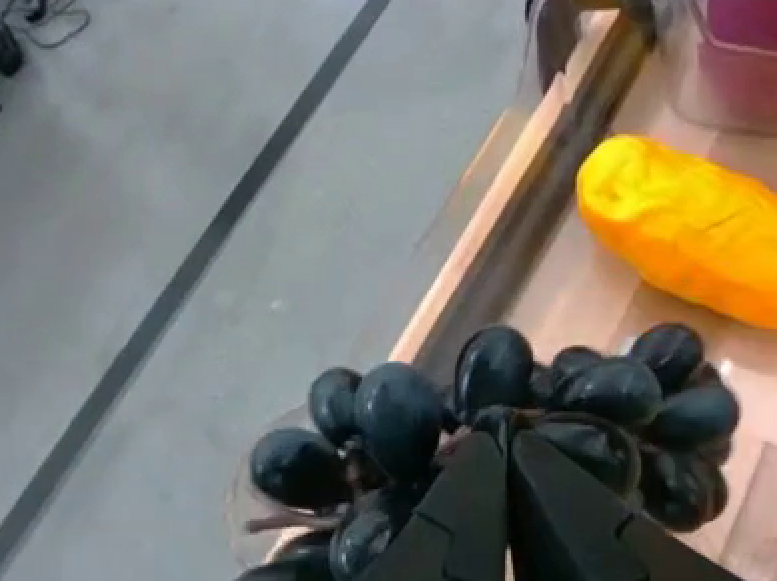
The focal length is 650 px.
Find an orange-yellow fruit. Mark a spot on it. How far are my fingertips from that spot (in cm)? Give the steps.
Where the fingertips would meet: at (507, 457), depth ~ 11.0 cm
Orange-yellow fruit: at (718, 240), depth ~ 24.2 cm
Ahead = object depth - fingertip depth = 24.2 - 11.0 = 13.2 cm
Right of the fingertips ~ 9.1 cm
Down from the fingertips ~ -5.8 cm
Total distance = sqrt(ahead**2 + right**2 + down**2) = sqrt(13.2**2 + 9.1**2 + (-5.8)**2) = 17.0 cm
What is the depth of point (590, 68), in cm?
33.1
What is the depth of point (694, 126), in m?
0.319
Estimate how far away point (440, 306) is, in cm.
30.4
